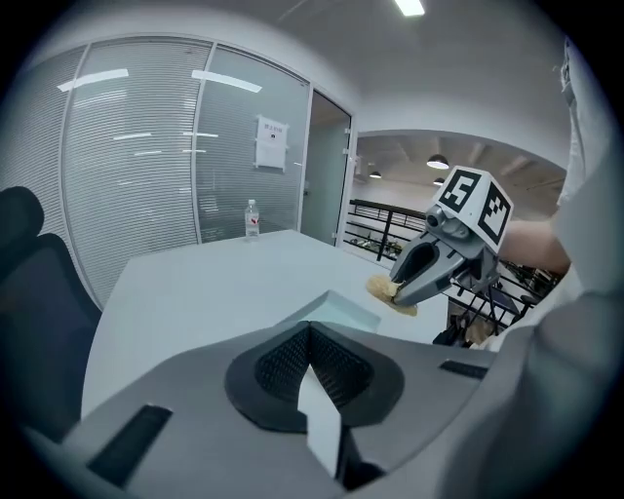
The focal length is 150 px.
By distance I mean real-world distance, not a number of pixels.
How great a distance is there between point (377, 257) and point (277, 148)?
1993 mm

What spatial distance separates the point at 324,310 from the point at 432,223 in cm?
29.3

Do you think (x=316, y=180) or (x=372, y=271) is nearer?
(x=372, y=271)

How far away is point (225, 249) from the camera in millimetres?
616

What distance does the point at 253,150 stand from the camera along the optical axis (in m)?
1.050

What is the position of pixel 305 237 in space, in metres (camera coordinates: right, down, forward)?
(-0.016, -0.081, 0.863)

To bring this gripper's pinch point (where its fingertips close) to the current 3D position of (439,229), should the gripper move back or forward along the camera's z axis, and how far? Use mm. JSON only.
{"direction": "forward", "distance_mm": 47}

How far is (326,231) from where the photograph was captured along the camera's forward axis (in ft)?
7.798

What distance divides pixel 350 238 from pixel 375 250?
0.536 metres

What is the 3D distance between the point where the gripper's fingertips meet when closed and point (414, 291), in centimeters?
12.4

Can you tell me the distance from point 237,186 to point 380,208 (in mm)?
2007

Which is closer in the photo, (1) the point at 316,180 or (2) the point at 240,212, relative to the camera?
(2) the point at 240,212

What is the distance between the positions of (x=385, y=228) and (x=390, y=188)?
132.8 centimetres

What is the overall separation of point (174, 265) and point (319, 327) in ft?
2.016

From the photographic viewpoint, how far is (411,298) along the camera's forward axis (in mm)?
153

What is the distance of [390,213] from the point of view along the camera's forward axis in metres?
1.959

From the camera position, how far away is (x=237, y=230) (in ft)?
3.952

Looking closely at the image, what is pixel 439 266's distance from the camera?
0.455ft

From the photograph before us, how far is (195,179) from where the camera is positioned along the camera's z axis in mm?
837

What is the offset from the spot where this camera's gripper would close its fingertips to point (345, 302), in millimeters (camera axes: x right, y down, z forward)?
(86, 77, 242)

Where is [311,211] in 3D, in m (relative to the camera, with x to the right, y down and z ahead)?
(0.050, -0.632, 2.323)

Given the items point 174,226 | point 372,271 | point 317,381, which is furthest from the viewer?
point 174,226

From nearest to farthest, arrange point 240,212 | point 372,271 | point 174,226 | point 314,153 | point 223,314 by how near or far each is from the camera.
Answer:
point 223,314 → point 372,271 → point 174,226 → point 240,212 → point 314,153

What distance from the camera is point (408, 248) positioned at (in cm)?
20.7

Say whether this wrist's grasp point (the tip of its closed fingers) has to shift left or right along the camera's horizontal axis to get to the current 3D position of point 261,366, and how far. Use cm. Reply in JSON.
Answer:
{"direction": "left", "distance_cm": 3.0}

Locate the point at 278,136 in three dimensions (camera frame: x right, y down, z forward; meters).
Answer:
(-0.277, -1.055, 1.139)

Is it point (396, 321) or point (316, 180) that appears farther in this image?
point (316, 180)
